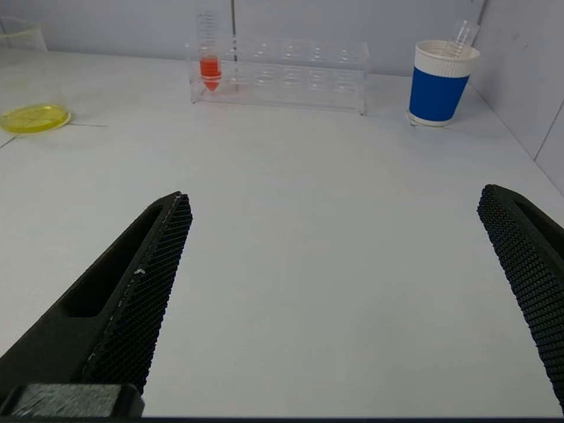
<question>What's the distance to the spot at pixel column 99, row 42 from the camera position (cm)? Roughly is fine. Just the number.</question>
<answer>68</answer>
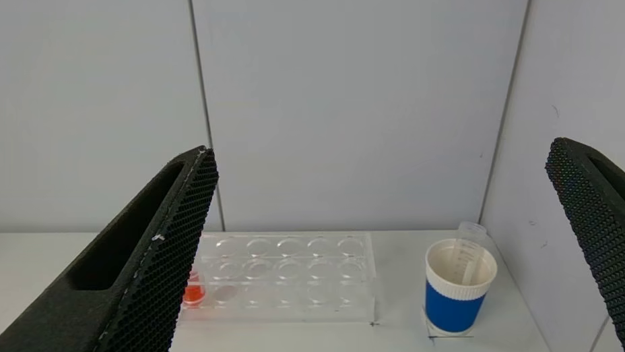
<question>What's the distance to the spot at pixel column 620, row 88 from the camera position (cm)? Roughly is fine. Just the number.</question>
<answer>35</answer>
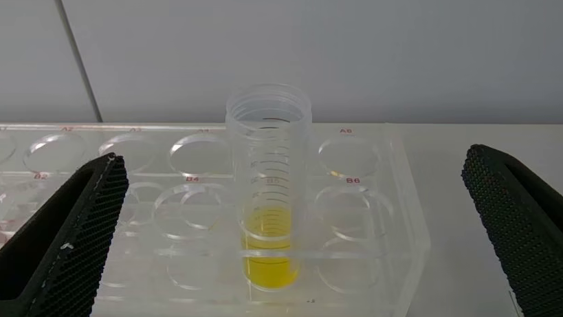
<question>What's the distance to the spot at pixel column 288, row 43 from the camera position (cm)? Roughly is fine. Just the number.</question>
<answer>32</answer>
